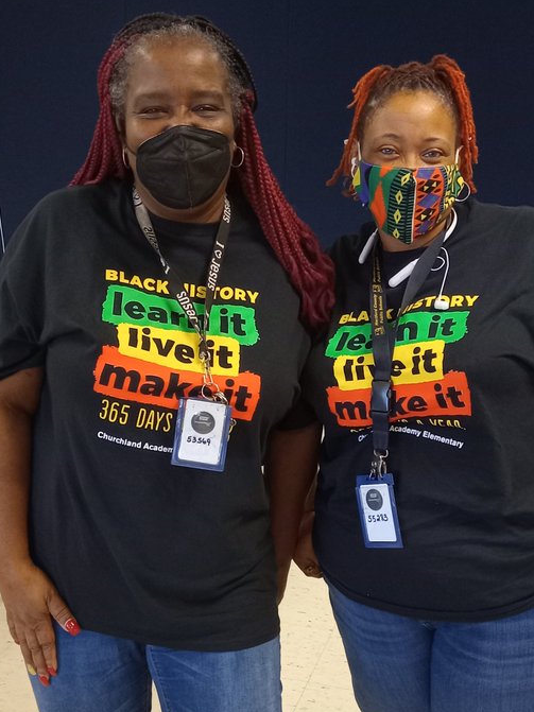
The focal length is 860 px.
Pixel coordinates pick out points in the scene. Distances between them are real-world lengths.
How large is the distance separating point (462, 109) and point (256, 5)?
554 centimetres

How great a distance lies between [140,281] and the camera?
114cm

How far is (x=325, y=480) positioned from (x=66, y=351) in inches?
16.2

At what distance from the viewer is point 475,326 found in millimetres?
1115

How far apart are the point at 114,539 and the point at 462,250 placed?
61cm

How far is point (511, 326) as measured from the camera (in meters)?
1.10

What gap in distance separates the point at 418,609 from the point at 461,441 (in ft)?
0.79

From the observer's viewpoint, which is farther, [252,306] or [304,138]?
[304,138]

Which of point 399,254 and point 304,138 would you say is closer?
point 399,254

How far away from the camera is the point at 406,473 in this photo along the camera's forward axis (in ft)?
3.77

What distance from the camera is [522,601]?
1.11m

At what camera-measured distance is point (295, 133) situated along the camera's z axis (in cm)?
645

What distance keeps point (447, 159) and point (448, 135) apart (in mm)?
37

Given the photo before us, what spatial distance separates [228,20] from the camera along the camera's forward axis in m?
6.44

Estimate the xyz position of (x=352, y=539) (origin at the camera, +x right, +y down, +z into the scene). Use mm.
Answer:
(122, 262, 1200)

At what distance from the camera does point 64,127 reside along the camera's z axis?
702cm

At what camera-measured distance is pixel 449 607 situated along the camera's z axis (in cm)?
113

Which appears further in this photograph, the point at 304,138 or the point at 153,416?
the point at 304,138

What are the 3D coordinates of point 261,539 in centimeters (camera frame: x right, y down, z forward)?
(-1, 26, 121)

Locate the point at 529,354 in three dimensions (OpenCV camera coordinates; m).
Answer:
(0.34, 0.00, 1.10)

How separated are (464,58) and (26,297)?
18.0 feet
